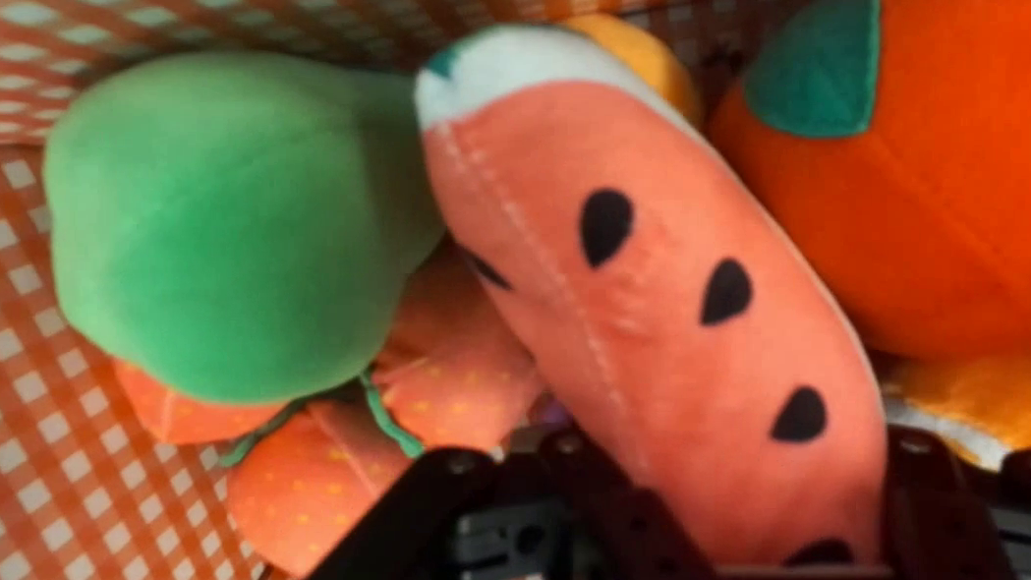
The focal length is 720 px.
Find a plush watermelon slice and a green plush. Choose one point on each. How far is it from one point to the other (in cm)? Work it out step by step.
Plush watermelon slice: pixel (637, 283), depth ~ 10.5 cm
Green plush: pixel (243, 224), depth ~ 10.3 cm
Difference in the image plane ~ 5.7 cm
Depth difference = 10.5 - 10.3 = 0.2 cm
Distance = sqrt(difference in the image plane**2 + depth difference**2) = sqrt(5.7**2 + 0.2**2) = 5.7 cm
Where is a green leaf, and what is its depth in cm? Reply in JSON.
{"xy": [828, 71], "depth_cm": 11.1}
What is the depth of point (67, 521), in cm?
15.8
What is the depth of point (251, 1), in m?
0.101
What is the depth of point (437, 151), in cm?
11.0
